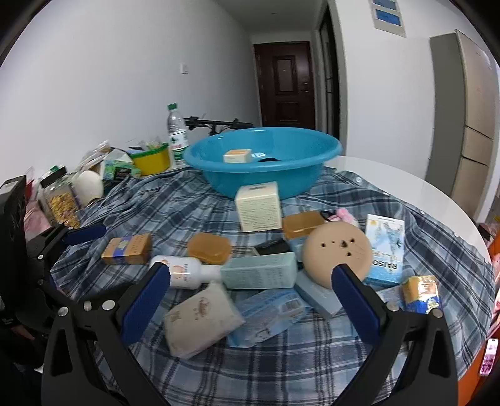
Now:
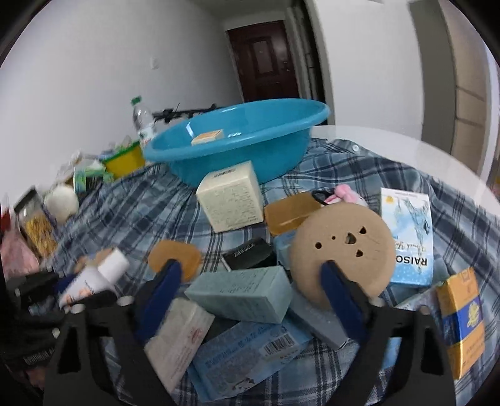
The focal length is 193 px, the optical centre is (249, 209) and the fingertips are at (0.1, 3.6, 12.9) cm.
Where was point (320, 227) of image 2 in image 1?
[324, 235]
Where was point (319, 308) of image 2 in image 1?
[320, 287]
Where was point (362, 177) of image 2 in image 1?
[359, 204]
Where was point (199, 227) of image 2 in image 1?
[228, 226]
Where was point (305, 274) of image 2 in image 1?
[312, 264]
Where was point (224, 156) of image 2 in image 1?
[256, 175]
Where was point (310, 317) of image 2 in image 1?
[313, 292]
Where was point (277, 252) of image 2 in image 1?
[293, 248]
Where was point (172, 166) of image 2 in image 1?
[206, 175]
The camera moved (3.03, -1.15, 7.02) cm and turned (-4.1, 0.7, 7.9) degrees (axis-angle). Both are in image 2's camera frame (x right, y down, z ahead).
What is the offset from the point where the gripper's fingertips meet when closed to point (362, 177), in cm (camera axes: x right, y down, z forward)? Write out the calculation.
In image 1: (359, 204)
Lens distortion: too large to triangulate
Depth by eye ≈ 22.2 cm
Right of the camera ≈ 15.0 cm
Down from the camera ≈ -4.3 cm
Offset = (right, down, depth) − fingertips = (15.0, -4.3, 22.2) − (0.1, 3.6, 12.9) = (14.9, -7.9, 9.3) cm
Between the fingers? no
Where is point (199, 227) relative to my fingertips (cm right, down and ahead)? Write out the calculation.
In image 1: (228, 226)
Lens distortion: too large to triangulate
Depth by eye ≈ 24.4 cm
Right of the camera ≈ -6.5 cm
Down from the camera ≈ 2.3 cm
Offset = (right, down, depth) − fingertips = (-6.5, 2.3, 24.4) − (0.1, 3.6, 12.9) = (-6.6, -1.3, 11.5) cm
Between the fingers? no
